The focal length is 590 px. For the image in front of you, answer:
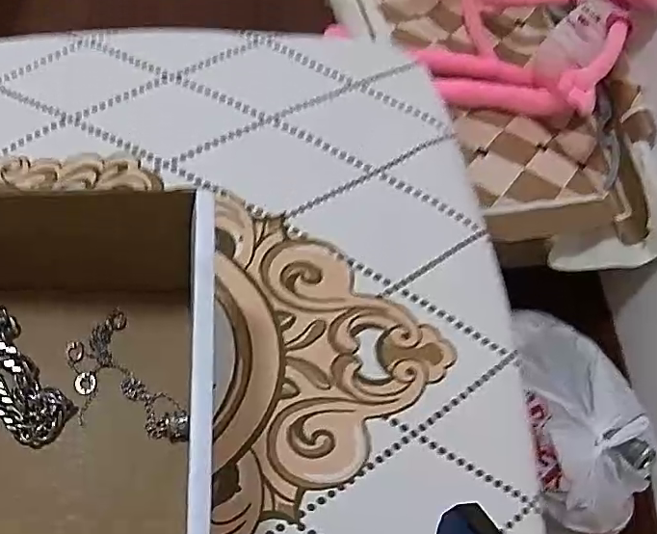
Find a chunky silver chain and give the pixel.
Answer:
[13,382]

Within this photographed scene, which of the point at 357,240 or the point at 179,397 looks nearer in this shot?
the point at 179,397

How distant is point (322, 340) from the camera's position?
253 millimetres

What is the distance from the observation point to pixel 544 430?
21.30 inches

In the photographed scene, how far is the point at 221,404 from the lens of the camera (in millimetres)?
230

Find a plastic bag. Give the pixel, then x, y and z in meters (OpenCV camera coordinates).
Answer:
(582, 430), at (0.268, 0.155, 0.556)

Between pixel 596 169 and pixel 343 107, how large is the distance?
0.50 meters

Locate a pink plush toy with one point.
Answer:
(543, 44)

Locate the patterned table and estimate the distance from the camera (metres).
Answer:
(52, 102), 0.296 metres

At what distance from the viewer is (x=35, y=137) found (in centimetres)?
28.1

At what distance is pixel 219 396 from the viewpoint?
0.758 feet

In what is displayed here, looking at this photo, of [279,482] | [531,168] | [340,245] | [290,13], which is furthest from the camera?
[290,13]

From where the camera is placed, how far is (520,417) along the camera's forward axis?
0.25 meters

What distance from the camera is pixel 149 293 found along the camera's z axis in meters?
0.24

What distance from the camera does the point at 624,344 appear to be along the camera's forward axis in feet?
2.39

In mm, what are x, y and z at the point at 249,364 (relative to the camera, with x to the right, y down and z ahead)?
(-32, 40, 240)

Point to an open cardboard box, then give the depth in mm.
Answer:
(201,362), 163 mm

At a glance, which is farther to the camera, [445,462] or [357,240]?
[357,240]

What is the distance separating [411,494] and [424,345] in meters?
0.07

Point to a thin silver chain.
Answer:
[129, 382]

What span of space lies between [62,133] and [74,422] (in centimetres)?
15.8

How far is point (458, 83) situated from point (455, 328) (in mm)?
502

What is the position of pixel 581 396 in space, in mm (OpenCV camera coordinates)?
(283, 130, 601)
